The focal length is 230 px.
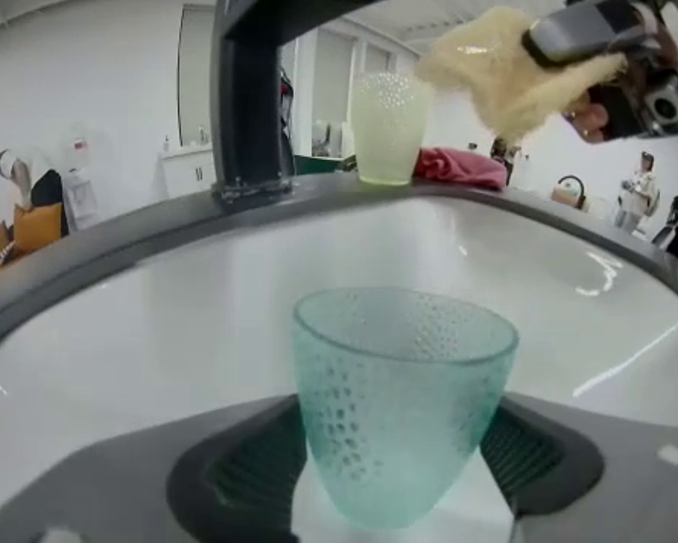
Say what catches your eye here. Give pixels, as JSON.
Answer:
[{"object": "scrubber", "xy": [499, 60]}, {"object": "teal dimpled glass cup", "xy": [403, 403]}]

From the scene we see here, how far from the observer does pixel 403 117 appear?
6.89 inches

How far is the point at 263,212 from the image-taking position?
139mm

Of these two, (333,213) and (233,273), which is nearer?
(233,273)

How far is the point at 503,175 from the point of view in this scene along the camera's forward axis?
259 millimetres

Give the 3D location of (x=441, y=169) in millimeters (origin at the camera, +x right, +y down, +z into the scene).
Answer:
(123, -130, 254)

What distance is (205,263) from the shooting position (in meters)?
0.122

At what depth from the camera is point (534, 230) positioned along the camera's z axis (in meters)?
0.174

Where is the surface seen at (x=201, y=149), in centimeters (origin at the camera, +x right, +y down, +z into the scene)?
(-141.9, -120.9, 209.5)

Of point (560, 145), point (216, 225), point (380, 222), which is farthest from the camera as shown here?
point (560, 145)

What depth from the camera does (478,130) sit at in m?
3.170

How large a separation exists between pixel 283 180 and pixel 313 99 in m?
3.705

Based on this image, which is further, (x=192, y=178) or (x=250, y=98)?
(x=192, y=178)

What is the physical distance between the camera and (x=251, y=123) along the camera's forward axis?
0.448ft

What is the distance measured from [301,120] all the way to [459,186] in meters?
3.485

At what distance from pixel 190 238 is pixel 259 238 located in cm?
3.9

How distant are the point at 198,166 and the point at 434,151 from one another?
261.1 centimetres

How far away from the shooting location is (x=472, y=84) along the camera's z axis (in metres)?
0.067
